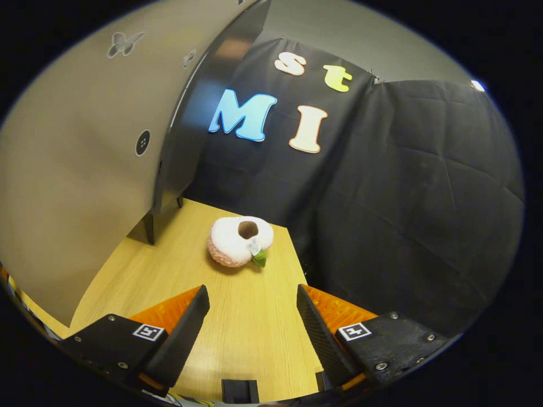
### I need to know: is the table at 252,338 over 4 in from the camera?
Yep.

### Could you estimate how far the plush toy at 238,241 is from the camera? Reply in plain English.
The depth of the plush toy at 238,241 is 40.5 cm.

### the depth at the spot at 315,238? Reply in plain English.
In camera coordinates, the spot at 315,238 has a depth of 93.0 cm.

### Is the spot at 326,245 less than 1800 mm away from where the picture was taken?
Yep.

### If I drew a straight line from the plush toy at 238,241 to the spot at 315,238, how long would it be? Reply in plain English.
Going straight from the plush toy at 238,241 to the spot at 315,238 covers 62.3 cm.

